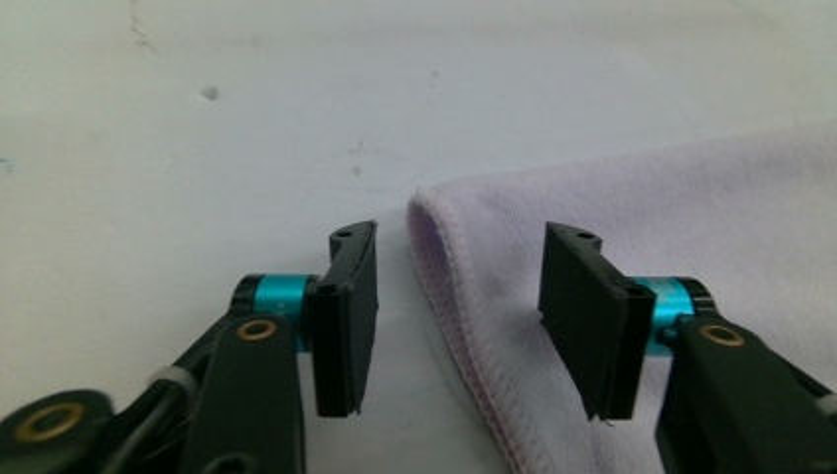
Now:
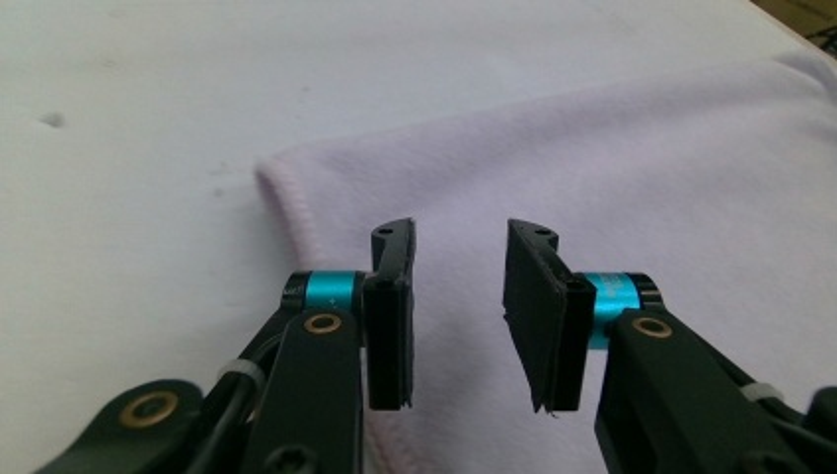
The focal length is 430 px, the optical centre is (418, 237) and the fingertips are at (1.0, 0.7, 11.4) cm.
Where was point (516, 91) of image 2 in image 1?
[647, 88]
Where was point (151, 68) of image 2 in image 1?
[292, 47]
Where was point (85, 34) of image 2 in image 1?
[236, 14]
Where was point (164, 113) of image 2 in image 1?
[305, 91]
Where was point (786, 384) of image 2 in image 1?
out of view
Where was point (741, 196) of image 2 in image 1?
out of view
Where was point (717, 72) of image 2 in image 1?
out of view
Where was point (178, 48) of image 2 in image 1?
[317, 29]
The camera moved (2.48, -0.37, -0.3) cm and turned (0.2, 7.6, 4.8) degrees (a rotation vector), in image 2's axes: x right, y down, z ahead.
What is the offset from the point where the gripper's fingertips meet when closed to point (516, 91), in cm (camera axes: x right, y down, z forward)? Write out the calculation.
Match in image 1: (647, 88)
Lens distortion: small
Corrected for the turn = (647, 88) rotated by (-0.2, -7.6, -4.8) degrees = (566, 83)
Disparity in x = 566 - 516 = 50 px
Pixels from centre = 566 - 418 = 148 px
Depth = (focal length × move right - pixels from centre × move ahead) / disparity = (430 × 2.48 - 148 × (-0.3)) / 50 = (1066.4 - (-44.4)) / 50 = 1110.8 / 50 = 22.2 cm
Right of the camera = (x - centre x) × depth / focal length = (516 - 418) × 22.2 / 430 = 5.1 cm
Down from the camera = (y - centre y) × depth / focal length = (91 - 237) × 22.2 / 430 = -7.5 cm
Offset = (right, down, depth) - fingertips = (5.1, -7.5, 22.2) - (1.0, 0.7, 11.4) = (4.1, -8.2, 10.8) cm
Would closing now pinch that exact spot? no
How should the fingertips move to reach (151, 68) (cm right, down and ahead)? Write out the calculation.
Match in image 1: (292, 47)
Lens distortion: small
Corrected for the turn = (292, 47) rotated by (-0.2, -7.6, -4.8) degrees = (211, 53)
Disparity in x = 211 - 151 = 60 px
Pixels from centre = 211 - 418 = -207 px
Depth = (focal length × move right - pixels from centre × move ahead) / disparity = (430 × 2.48 - (-207) × (-0.3)) / 60 = (1066.4 - 62.1) / 60 = 1004.3 / 60 = 16.7 cm
Right of the camera ≈ -10.5 cm
Down from the camera ≈ -6.7 cm
Offset = (right, down, depth) - fingertips = (-10.5, -6.7, 16.7) - (1.0, 0.7, 11.4) = (-11.5, -7.4, 5.3) cm
Would closing now pinch that exact spot? no
